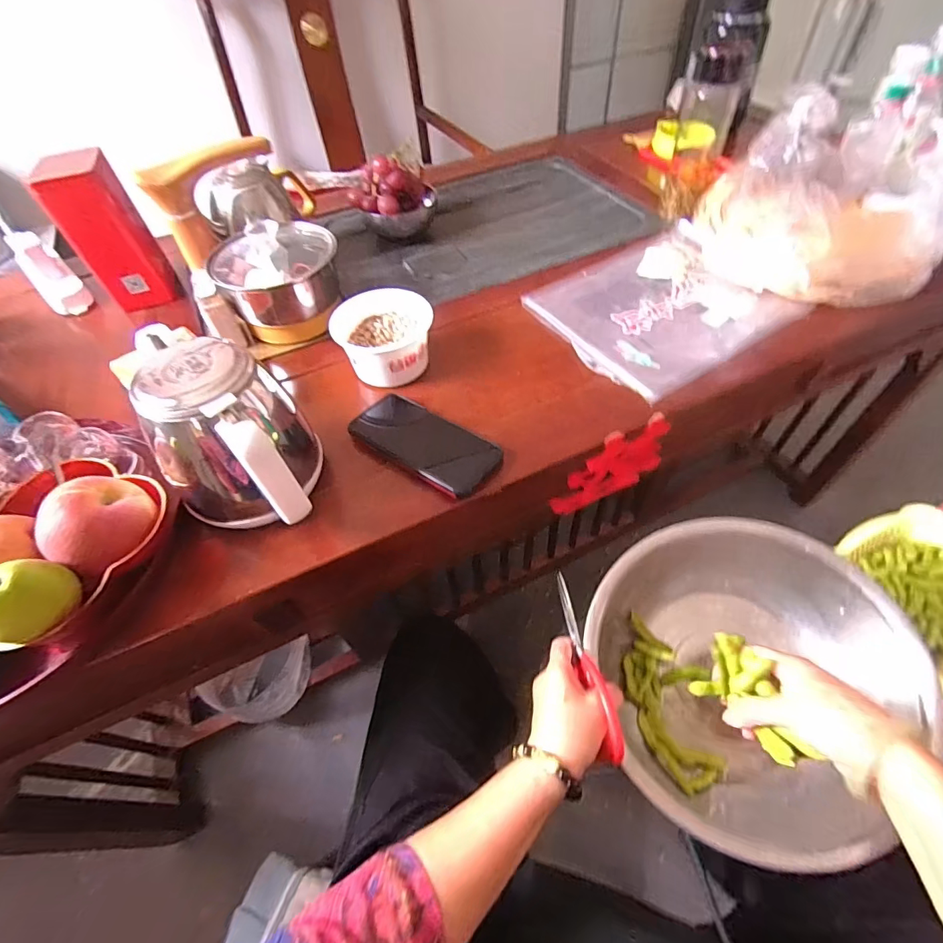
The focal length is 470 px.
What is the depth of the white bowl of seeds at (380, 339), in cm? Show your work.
Endpoints: (328, 324), (432, 324)
Actual size ≈ 12.9 cm
Size in pixels = 432 - 328 = 104 px
Distance from the camera = focal length * actual size / size in pixels = 470 * 12.9 / 104 = 58.3 cm
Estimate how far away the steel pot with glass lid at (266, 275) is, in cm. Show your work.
Endpoints: (210, 278), (339, 278)
Actual size ≈ 17.2 cm
Size in pixels = 339 - 210 = 129 px
Distance from the camera = focal length * actual size / size in pixels = 470 * 17.2 / 129 = 62.7 cm
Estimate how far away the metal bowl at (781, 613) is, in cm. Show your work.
Endpoints: (588, 653), (930, 653)
Actual size ≈ 32.3 cm
Size in pixels = 930 - 588 = 342 px
Distance from the camera = focal length * actual size / size in pixels = 470 * 32.3 / 342 = 44.4 cm
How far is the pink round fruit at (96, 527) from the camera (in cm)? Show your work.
Endpoints: (34, 521), (156, 521)
Actual size ≈ 10.3 cm
Size in pixels = 156 - 34 = 122 px
Distance from the camera = focal length * actual size / size in pixels = 470 * 10.3 / 122 = 39.7 cm
